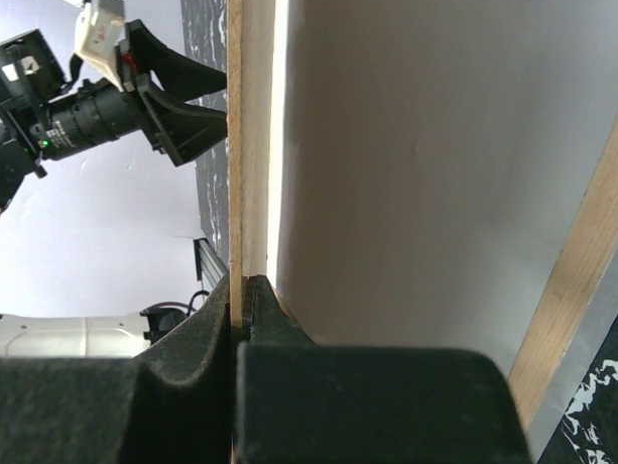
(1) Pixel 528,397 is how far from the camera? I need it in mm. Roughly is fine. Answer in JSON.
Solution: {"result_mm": 195}
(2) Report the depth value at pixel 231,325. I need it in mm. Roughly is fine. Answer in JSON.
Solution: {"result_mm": 97}
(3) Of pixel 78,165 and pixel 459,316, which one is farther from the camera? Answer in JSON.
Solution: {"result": "pixel 78,165"}
